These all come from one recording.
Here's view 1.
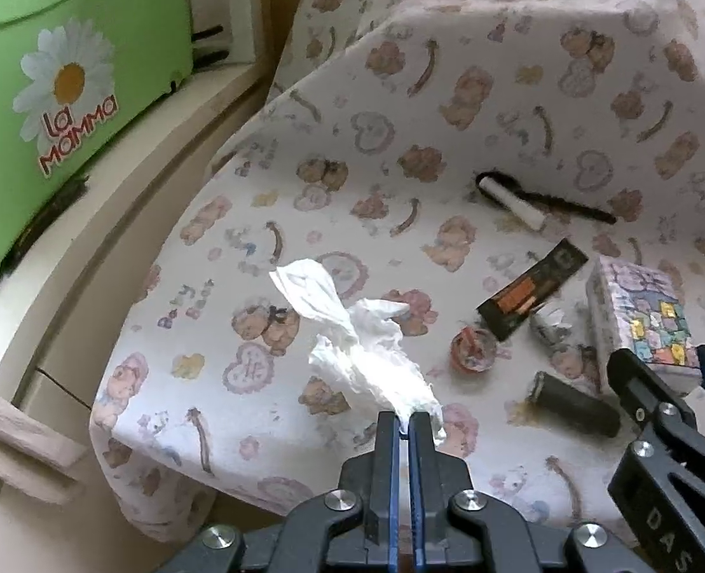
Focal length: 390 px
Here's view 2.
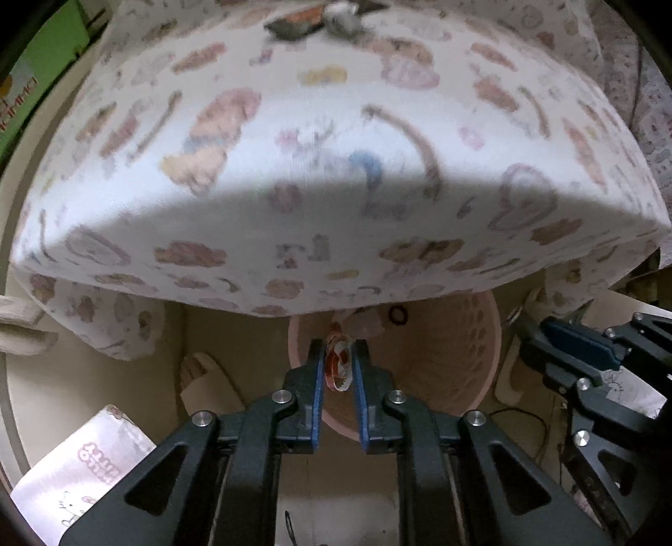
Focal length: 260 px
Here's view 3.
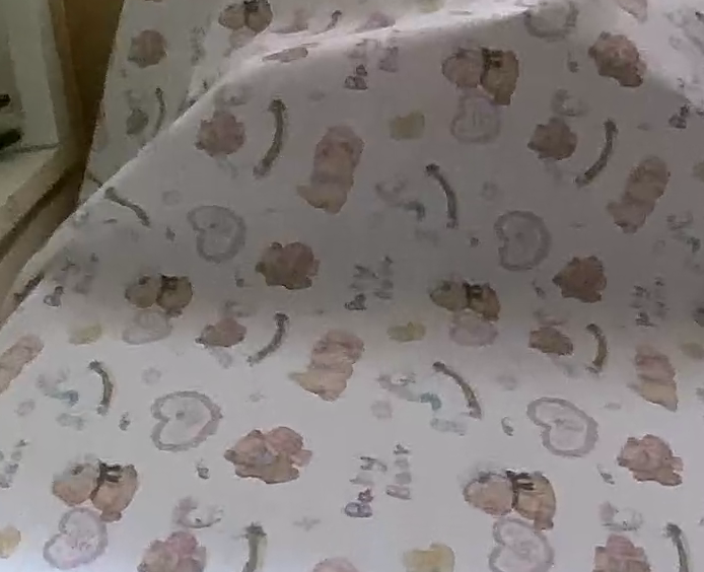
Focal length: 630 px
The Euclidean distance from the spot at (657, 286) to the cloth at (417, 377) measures 17.7 centimetres.
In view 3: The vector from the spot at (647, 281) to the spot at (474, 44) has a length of 17.5 centimetres.
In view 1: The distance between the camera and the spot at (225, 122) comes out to 40.3 centimetres.
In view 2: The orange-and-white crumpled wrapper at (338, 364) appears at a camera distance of 12.4 centimetres.
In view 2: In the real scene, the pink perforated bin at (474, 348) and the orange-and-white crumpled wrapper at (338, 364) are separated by 25.2 centimetres, point to point.
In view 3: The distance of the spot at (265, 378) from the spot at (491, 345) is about 11.6 centimetres.
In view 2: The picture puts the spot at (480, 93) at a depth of 7.5 centimetres.
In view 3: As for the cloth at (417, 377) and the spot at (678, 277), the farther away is the spot at (678, 277).
